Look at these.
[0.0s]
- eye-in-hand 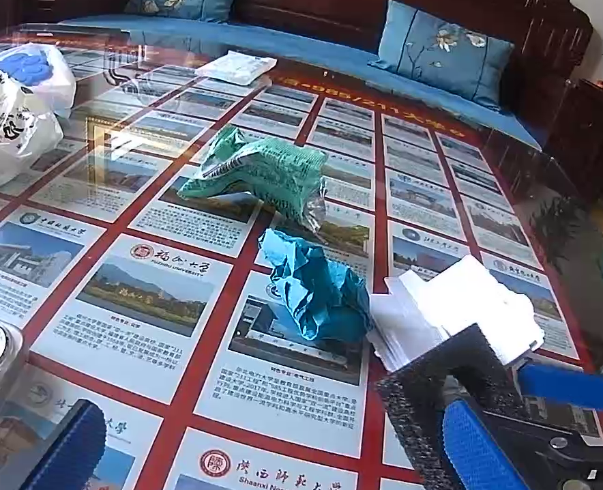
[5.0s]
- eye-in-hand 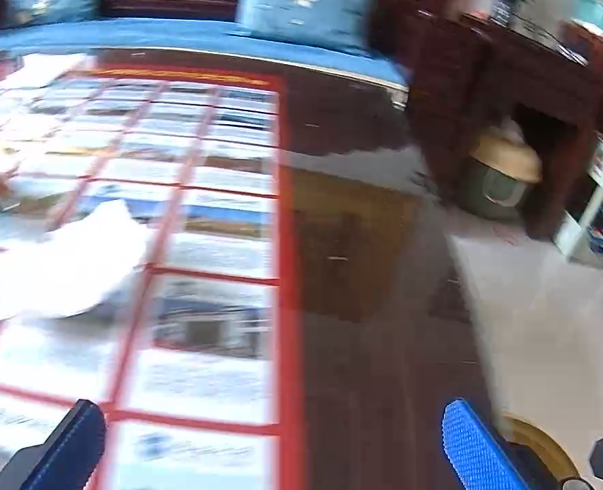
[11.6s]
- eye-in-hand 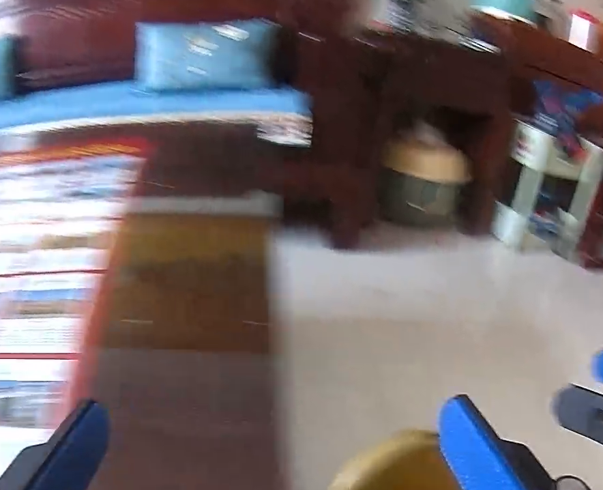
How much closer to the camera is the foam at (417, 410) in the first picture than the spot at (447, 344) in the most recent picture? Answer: 90.7 cm.
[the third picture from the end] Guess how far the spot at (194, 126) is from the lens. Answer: 39.1 cm.
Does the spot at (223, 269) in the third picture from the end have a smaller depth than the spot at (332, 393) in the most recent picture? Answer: Yep.
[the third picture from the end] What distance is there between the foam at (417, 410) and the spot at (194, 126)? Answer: 33.6 cm.
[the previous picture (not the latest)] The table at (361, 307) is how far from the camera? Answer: 26.5 cm.
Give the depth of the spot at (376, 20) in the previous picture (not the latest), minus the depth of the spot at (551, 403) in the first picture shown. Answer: 130.2 cm.
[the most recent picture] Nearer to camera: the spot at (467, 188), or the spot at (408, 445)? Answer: The spot at (408, 445).
